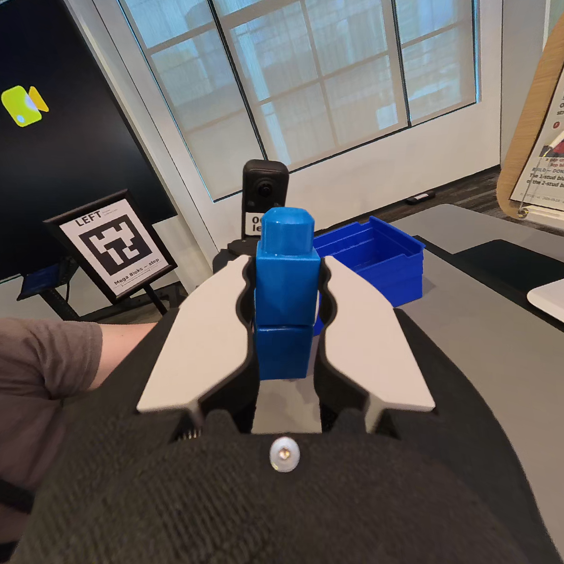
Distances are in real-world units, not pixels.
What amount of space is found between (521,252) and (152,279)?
1038 mm

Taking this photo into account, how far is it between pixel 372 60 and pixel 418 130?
80.7cm

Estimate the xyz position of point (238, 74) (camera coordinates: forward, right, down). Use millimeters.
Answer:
(2389, -407, -1966)

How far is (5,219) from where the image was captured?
1.383m

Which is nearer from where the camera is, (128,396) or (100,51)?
(128,396)

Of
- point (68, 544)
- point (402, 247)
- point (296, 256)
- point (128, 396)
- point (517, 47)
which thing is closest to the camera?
point (68, 544)

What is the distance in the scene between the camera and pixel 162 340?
3.24 inches

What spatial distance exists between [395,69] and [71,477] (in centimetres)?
339.4

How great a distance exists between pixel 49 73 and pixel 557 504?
1.860 metres

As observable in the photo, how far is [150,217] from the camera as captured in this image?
4.636 ft

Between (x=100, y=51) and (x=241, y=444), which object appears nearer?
(x=241, y=444)

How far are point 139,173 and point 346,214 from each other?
2.220m

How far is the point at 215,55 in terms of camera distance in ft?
7.609

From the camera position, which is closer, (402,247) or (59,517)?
(59,517)

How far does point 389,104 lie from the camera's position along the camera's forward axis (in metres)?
2.562

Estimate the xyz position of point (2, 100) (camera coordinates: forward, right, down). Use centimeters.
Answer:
(115.4, -123.0, -80.5)

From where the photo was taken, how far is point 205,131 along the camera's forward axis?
257.9 cm

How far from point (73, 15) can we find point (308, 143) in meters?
1.997

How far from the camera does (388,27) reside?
7.498 ft

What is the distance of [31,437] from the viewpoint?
0.338m

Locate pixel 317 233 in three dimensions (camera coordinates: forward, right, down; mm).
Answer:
(3016, 425, -578)

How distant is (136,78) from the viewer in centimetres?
231.1

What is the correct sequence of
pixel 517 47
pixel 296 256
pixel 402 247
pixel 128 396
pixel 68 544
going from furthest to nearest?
pixel 517 47 > pixel 402 247 > pixel 296 256 > pixel 128 396 > pixel 68 544
